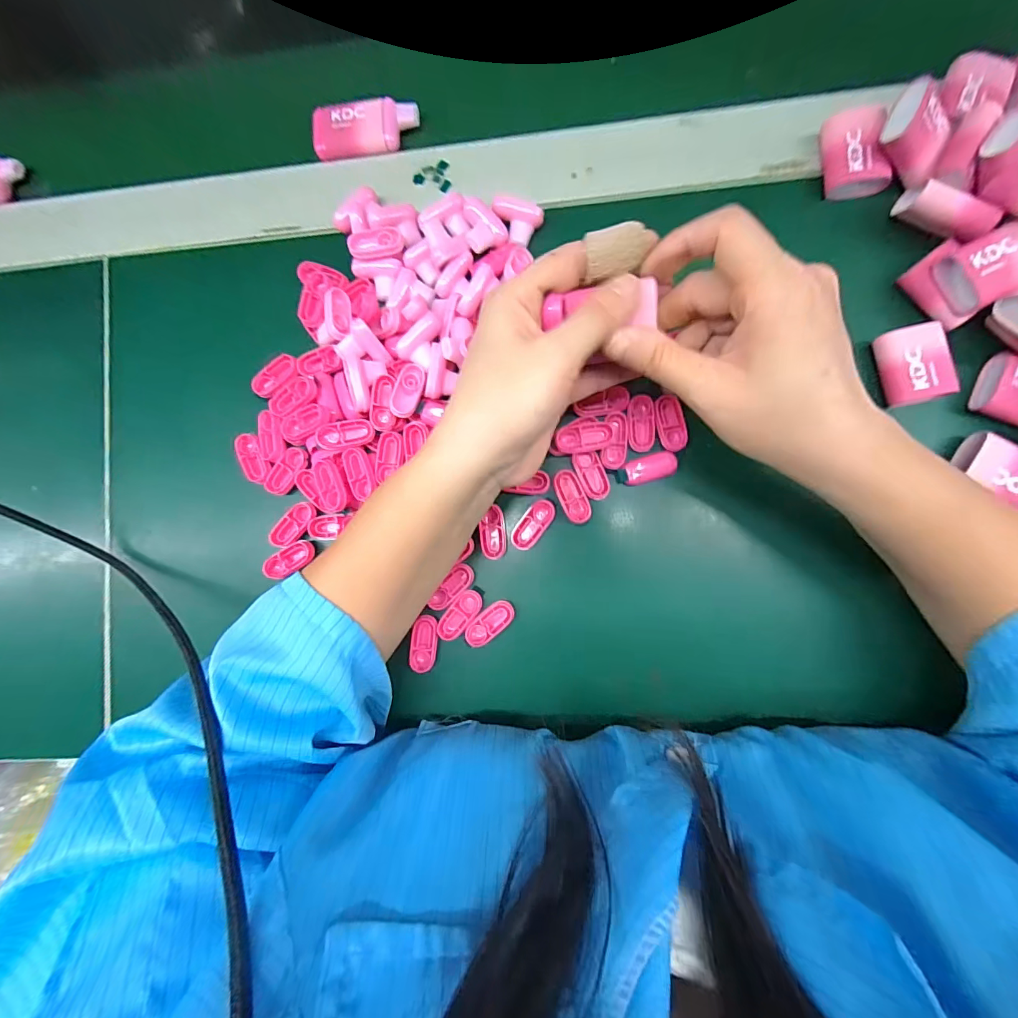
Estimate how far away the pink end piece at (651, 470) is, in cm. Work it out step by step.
Opposite edges: (617, 476), (678, 460)
Real span ≈ 3.8 cm
Apparent span = √((678 - 617)² + (476 - 460)²) = 63 px
Focal length ≈ 430 px
Depth = focal length × real span / apparent span = 430 × 3.8 / 63 = 25.9 cm
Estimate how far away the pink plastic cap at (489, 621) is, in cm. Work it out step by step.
Opposite edges: (467, 643), (511, 604)
Real span ≈ 3.7 cm
Apparent span = √((511 - 467)² + (643 - 604)²) = 59 px
Depth = focal length × real span / apparent span = 430 × 3.7 / 59 = 27.0 cm
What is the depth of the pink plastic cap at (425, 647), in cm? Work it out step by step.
Opposite edges: (426, 614), (420, 674)
Real span ≈ 3.7 cm
Apparent span = √((426 - 420)² + (674 - 614)²) = 60 px
Depth = focal length × real span / apparent span = 430 × 3.7 / 60 = 26.5 cm
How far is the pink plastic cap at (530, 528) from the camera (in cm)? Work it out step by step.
Opposite edges: (550, 500), (515, 548)
Real span ≈ 3.7 cm
Apparent span = √((550 - 515)² + (548 - 500)²) = 59 px
Depth = focal length × real span / apparent span = 430 × 3.7 / 59 = 27.0 cm
